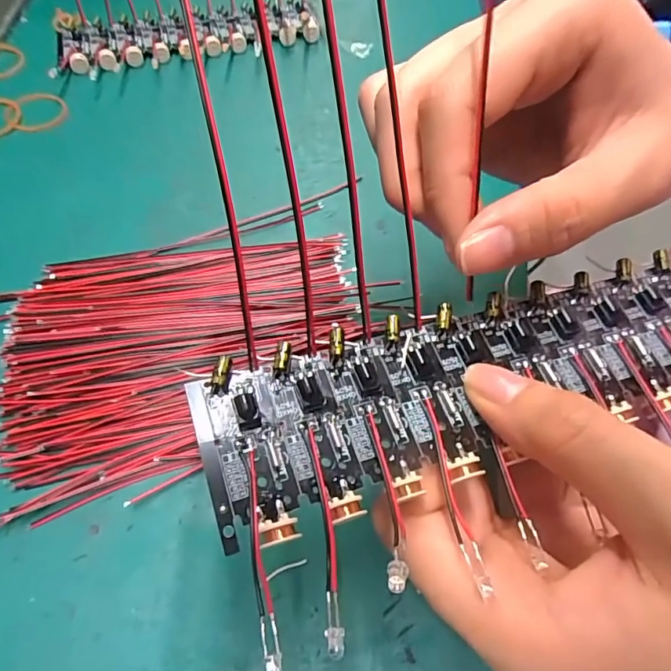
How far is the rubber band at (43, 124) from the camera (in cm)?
26.9
